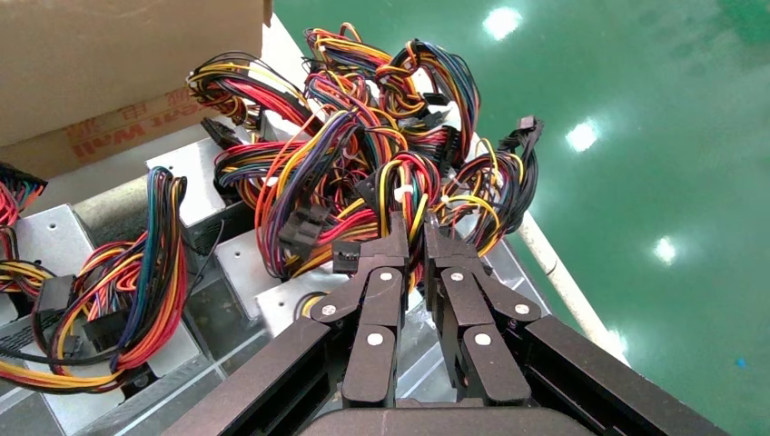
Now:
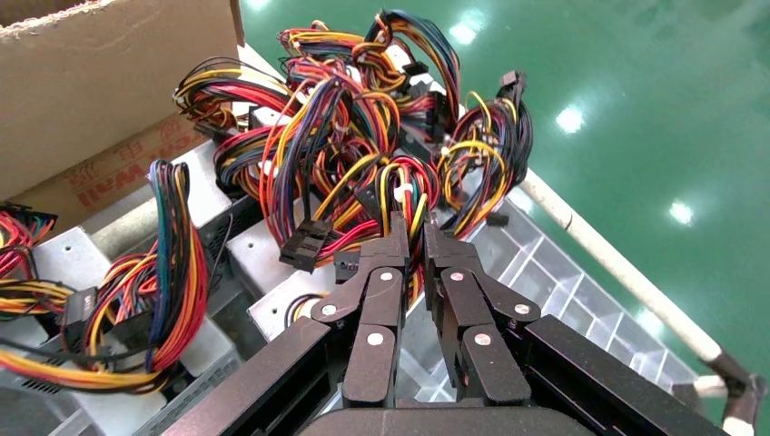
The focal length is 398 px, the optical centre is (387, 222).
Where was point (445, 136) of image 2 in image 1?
[450, 173]
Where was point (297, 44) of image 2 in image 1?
[323, 48]
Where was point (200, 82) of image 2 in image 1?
[216, 73]
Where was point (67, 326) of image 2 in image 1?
[39, 312]
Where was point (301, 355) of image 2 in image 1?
on the gripper
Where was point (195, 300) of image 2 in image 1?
[170, 315]
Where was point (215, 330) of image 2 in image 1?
[185, 333]
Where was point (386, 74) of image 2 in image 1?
[405, 98]
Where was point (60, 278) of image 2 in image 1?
[40, 256]
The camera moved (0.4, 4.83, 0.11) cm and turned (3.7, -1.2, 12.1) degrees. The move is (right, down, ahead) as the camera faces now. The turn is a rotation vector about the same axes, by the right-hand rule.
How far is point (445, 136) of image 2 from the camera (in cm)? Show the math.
In image 1: (450, 173)
Lens distortion: small
With the camera's turn undone = (450, 173) rotated by (-3.7, 1.2, -12.1) degrees = (449, 186)
Parallax in y = 186 - 136 = 50 px
Pixels from centre = 186 - 222 = -36 px
Depth = (focal length * move down - pixels from centre * move ahead) / parallax = (398 * 4.83 - (-36) * 0.11) / 50 = (1922.34 - (-3.96)) / 50 = 1926.3 / 50 = 38.5 cm
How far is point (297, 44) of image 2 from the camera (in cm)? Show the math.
In image 1: (323, 48)
Lens distortion: small
With the camera's turn undone = (323, 48) rotated by (-3.7, 1.2, -12.1) degrees = (302, 94)
Parallax in y = 94 - 44 = 50 px
Pixels from centre = 94 - 222 = -128 px
Depth = (focal length * move down - pixels from centre * move ahead) / parallax = (398 * 4.83 - (-128) * 0.11) / 50 = (1922.34 - (-14.08)) / 50 = 1936.42 / 50 = 38.7 cm
